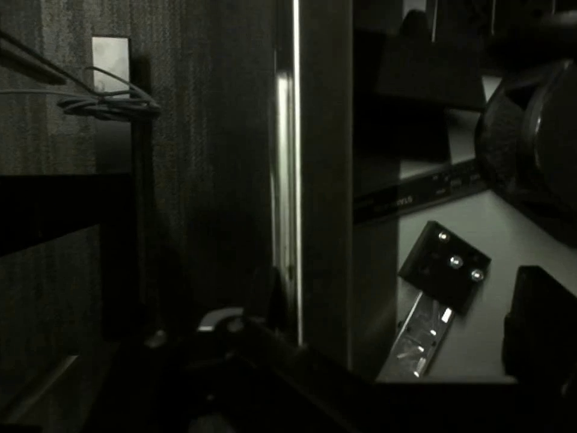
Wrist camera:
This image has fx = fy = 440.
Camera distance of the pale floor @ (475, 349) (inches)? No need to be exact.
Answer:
8 in
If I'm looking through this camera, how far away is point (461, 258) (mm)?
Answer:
203 mm
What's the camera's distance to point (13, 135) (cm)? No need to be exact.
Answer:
101 cm
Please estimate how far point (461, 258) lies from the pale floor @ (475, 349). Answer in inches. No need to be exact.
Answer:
2 in
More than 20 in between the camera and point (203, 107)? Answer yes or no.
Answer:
yes
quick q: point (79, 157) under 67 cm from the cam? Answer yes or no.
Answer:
no
